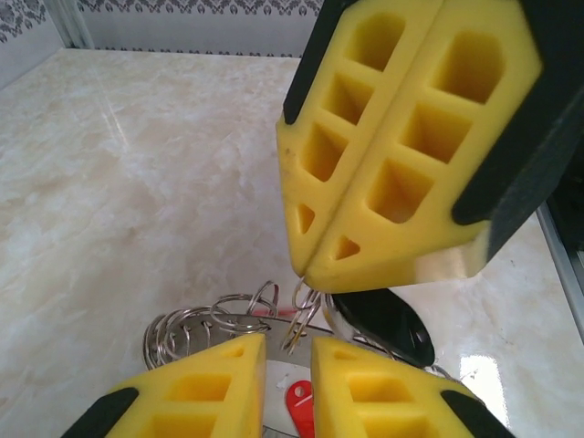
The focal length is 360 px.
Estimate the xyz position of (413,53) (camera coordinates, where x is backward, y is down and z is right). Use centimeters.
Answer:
(-6.4, -3.0, 2.3)

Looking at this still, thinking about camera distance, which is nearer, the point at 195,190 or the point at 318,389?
the point at 318,389

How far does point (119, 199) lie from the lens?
36.0 cm

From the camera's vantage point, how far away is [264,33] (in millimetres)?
621

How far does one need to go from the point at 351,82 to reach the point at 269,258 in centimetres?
23.7

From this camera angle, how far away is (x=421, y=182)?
6.5 cm

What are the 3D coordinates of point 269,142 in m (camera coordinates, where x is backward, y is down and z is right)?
(-0.413, -0.091, -0.019)

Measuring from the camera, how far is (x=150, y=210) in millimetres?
347

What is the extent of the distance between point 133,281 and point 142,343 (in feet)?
0.194

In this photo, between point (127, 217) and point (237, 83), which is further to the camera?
point (237, 83)

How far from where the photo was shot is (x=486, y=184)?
0.184 feet

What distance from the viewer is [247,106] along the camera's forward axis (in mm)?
470

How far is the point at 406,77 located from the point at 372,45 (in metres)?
0.015

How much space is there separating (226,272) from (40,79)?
500 mm

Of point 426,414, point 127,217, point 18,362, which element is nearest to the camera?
point 426,414

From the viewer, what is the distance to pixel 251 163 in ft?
1.272

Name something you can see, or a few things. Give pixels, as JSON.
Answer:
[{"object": "keyring", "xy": [196, 324]}]

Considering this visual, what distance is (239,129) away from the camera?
43.5 cm
